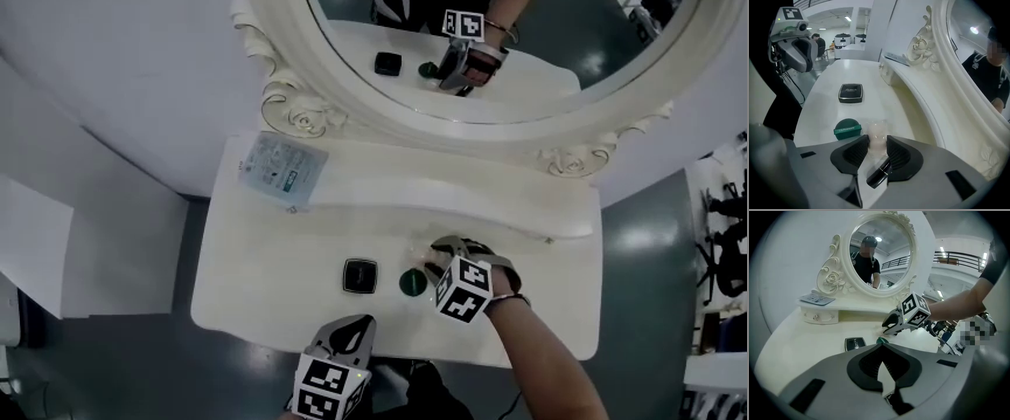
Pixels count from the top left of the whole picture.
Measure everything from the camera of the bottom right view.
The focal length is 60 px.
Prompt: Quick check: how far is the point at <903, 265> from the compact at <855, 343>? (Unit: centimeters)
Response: ~503.4 cm

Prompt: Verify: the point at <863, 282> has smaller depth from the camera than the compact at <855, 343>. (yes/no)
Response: No.

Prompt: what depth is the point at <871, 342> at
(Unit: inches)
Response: 9.1 in, roughly.

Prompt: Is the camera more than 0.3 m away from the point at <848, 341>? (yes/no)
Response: No.

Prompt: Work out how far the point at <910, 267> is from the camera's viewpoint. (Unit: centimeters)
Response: Maybe 40.5 cm.

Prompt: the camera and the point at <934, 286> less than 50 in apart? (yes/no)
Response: No.

